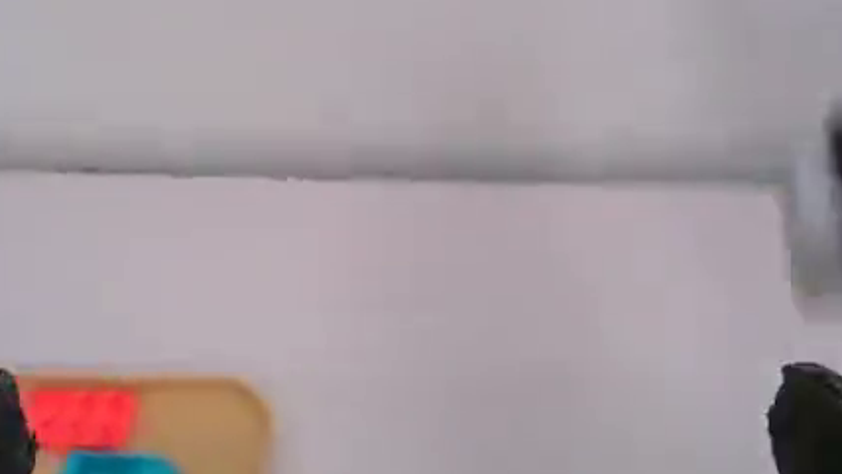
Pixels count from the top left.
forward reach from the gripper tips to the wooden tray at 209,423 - 23 centimetres
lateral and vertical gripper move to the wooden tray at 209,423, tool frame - 10 centimetres to the left; 25 centimetres down
